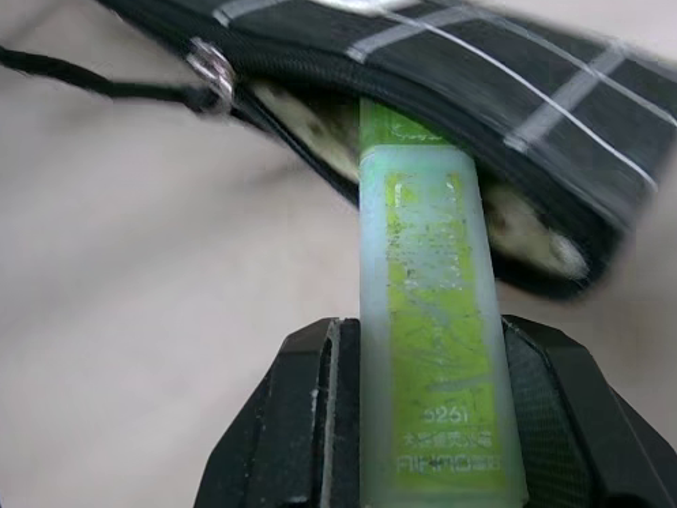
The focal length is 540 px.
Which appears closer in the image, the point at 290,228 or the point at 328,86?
the point at 328,86

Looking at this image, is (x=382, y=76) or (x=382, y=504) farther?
(x=382, y=76)

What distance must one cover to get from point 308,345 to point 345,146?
2.95 inches

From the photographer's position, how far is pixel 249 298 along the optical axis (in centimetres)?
20.9

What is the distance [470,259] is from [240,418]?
0.051m

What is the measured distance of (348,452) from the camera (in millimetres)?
65

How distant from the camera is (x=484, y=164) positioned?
0.405 feet

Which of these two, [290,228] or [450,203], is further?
[290,228]

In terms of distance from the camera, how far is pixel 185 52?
15.7 centimetres

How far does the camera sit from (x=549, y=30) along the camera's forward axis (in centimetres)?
15.2

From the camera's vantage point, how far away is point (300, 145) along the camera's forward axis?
16.0 centimetres

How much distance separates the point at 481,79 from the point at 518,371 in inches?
3.33

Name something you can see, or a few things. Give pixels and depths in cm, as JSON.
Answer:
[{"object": "light-green highlighter", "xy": [422, 224], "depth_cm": 10.3}]

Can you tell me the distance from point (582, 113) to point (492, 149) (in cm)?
3.6

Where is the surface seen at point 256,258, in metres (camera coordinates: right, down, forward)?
(-0.032, 0.002, 0.215)

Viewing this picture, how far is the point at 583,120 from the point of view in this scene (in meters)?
0.136

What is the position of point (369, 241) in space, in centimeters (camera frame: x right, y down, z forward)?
(0.6, -0.2, 10.2)

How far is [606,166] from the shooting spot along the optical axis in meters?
0.124
